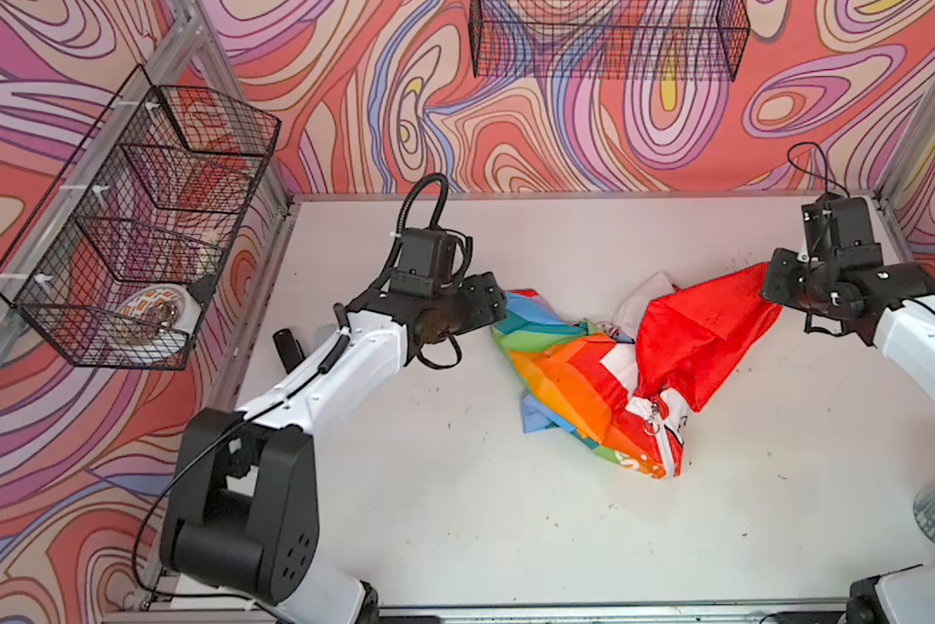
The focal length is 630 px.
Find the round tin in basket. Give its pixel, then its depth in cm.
(159, 317), 71.7 cm
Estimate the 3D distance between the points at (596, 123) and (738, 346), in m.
0.499
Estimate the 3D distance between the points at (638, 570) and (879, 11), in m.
0.895
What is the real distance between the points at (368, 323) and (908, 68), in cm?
96.8
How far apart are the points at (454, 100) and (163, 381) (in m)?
0.620
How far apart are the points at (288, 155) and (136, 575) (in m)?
0.880
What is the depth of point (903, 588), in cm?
61.9
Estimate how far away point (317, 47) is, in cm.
101.9
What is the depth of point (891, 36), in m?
1.016
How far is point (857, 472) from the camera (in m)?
0.888
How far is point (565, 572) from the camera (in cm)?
82.5
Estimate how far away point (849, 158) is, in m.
1.213
